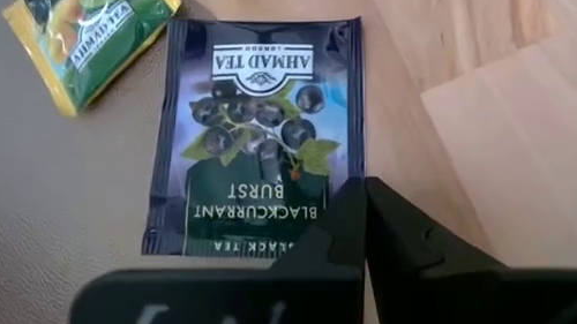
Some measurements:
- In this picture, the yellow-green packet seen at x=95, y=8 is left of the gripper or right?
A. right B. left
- B.
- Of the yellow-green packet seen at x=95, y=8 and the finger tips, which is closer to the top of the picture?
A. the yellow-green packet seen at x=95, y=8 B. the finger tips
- A.
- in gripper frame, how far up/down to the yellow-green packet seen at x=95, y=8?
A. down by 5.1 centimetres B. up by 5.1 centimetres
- B.
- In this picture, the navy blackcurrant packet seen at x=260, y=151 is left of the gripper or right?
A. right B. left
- B.
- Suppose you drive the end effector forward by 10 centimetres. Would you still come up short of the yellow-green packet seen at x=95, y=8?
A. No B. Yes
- A.
